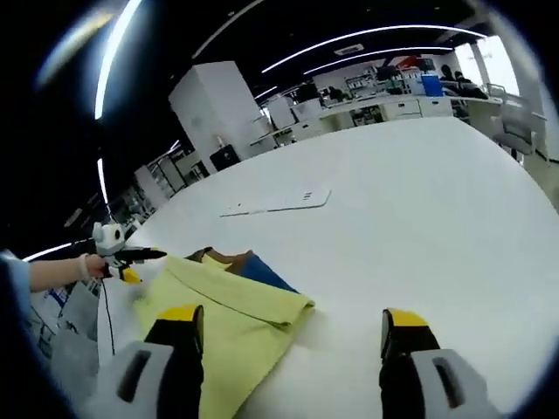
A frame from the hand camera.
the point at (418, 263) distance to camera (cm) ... 14
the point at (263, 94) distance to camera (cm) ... 457
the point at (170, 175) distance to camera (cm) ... 484
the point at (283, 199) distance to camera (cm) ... 38
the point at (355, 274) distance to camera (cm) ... 17
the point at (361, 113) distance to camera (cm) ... 379
